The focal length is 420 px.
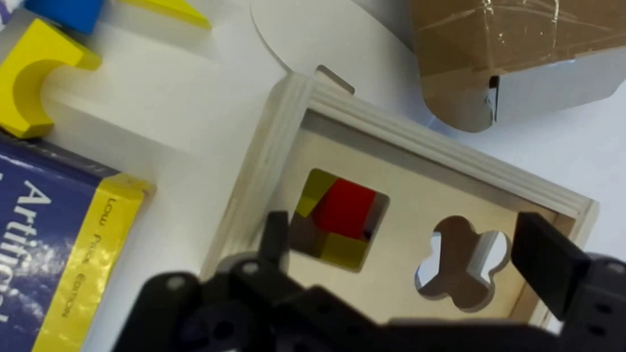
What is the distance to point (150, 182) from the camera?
27.2 cm

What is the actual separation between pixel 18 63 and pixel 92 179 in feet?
0.242

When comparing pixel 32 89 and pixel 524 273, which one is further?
pixel 32 89

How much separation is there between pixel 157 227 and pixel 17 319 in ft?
0.288

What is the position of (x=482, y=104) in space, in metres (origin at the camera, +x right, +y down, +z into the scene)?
(0.103, -0.043, 0.253)

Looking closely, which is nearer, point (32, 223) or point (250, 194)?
point (250, 194)

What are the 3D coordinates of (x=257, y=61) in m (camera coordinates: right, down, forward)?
(-0.036, -0.075, 0.275)

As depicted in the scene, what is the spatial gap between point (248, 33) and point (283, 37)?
0.022 meters

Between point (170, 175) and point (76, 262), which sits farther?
point (170, 175)

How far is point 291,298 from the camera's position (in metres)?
0.096

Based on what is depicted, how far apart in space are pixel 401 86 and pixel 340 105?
13.9 cm

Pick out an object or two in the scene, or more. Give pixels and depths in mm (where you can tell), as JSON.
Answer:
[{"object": "yellow arch block", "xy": [28, 81], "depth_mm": 242}, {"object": "red block", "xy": [346, 206]}, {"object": "cardboard box", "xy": [529, 24], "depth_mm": 247}, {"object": "blue block", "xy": [68, 1], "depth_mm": 239}]

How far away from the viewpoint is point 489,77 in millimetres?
242

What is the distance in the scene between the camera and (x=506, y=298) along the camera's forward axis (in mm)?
196

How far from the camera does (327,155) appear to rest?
172 mm

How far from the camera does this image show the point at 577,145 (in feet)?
1.027

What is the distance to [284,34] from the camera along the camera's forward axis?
27.3cm

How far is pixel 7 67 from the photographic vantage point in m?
0.229
